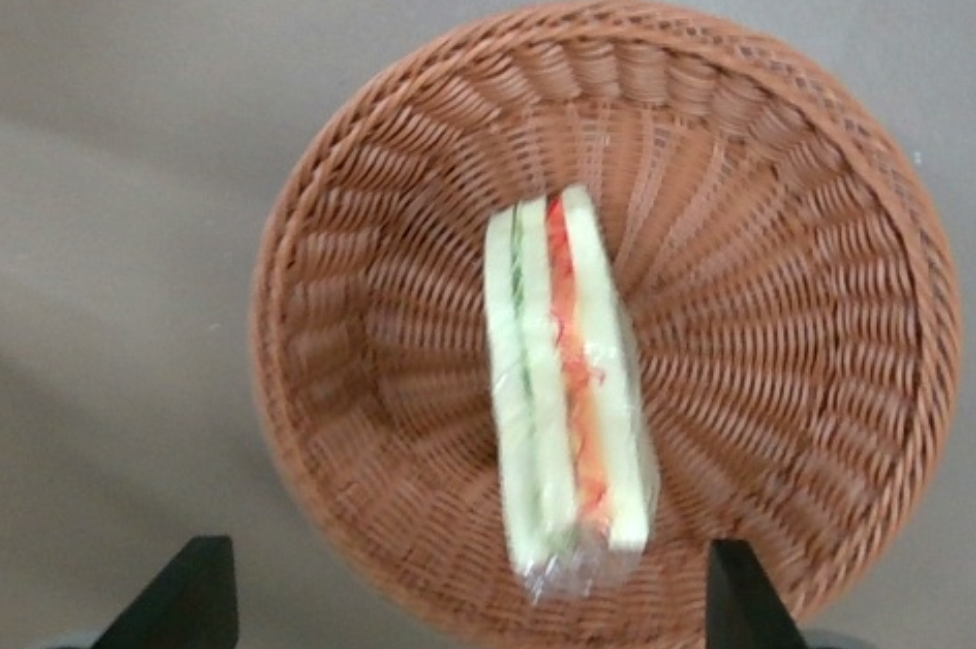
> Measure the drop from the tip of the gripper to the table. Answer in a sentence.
The drop is 0.225 m.
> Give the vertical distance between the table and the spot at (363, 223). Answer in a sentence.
Its height is 0.025 m.
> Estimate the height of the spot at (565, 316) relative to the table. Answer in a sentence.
Its height is 0.077 m.
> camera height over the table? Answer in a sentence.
The camera is at 0.369 m.
